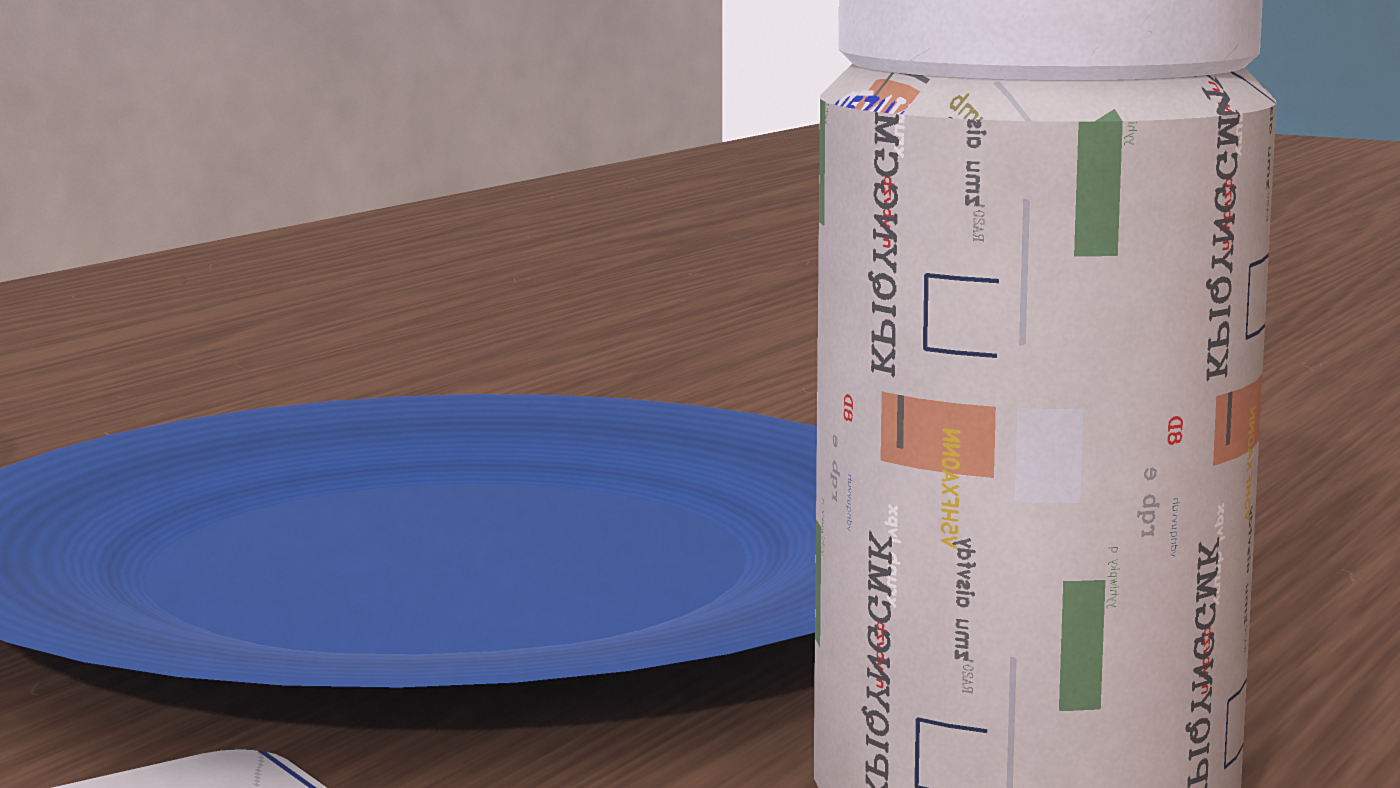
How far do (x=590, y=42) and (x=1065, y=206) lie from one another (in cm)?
104.1

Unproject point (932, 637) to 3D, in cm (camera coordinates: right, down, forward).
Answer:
(3.3, 3.4, 32.9)

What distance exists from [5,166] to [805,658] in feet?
2.095

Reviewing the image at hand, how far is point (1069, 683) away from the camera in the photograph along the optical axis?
326 millimetres

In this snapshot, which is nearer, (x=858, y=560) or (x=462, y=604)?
(x=858, y=560)

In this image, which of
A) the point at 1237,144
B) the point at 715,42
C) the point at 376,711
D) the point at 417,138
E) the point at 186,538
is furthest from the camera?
the point at 715,42

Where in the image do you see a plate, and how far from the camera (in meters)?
(415, 541), 0.488 meters

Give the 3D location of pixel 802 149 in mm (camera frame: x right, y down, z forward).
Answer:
(53, -125, 1207)

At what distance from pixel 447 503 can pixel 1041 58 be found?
24.0 cm

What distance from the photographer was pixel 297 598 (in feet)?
1.476

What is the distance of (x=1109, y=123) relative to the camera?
0.309 m

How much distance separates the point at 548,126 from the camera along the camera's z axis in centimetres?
130.6

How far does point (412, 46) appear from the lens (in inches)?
47.06

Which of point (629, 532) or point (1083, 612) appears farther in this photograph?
point (629, 532)

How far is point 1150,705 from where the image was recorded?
32.9cm

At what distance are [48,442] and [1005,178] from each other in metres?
0.355

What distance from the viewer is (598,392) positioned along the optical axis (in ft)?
2.143

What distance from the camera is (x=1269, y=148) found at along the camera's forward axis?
32.8 cm
